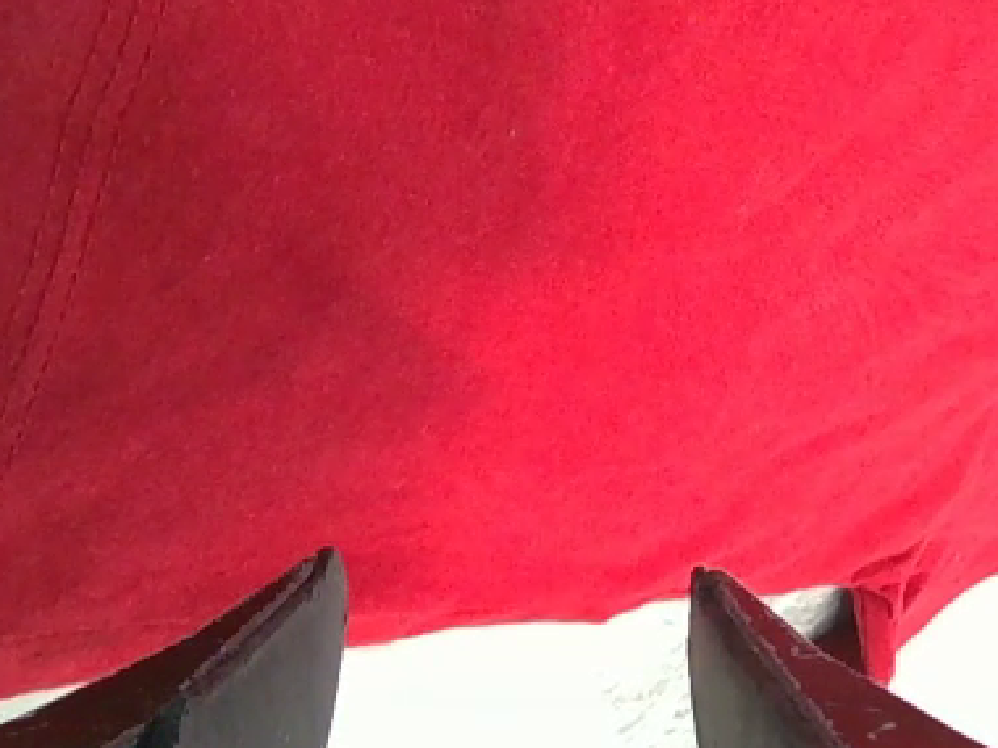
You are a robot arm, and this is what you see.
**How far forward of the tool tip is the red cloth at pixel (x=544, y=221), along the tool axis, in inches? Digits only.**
3.0

